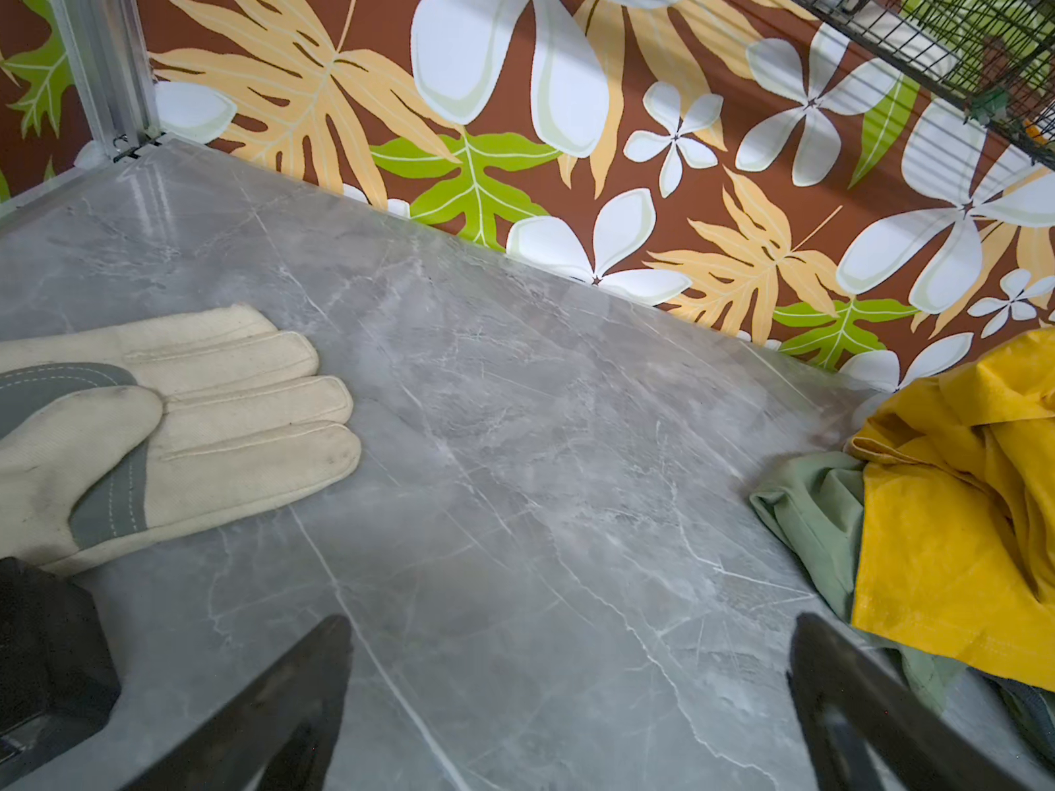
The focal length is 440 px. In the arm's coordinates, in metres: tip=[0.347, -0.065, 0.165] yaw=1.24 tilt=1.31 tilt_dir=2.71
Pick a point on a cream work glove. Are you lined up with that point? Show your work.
Cream work glove: at (144, 424)
Going straight down, the gripper lands at: (433, 782)
Gap right in the picture ≈ -0.173 m
Gap up in the picture ≈ 0.120 m
Picture right, in the arm's axes = (cos(yaw), sin(yaw)) = (cos(1.24), sin(1.24)) = (0.325, 0.946)
Picture up, in the arm's axes = (-sin(yaw), cos(yaw)) = (-0.946, 0.325)
Move = gap right × picture right + gap up × picture up = -0.173 × (0.325, 0.946) + 0.120 × (-0.946, 0.325) = (-0.170, -0.125) m
New position = tip + move = (0.347, -0.065) + (-0.170, -0.125) = (0.177, -0.190) m
Length of the move = √((-0.170)² + (-0.125)²) = 0.211 m
Lined up (within 0.02 m)? 0.211 ≥ 0.02, so no
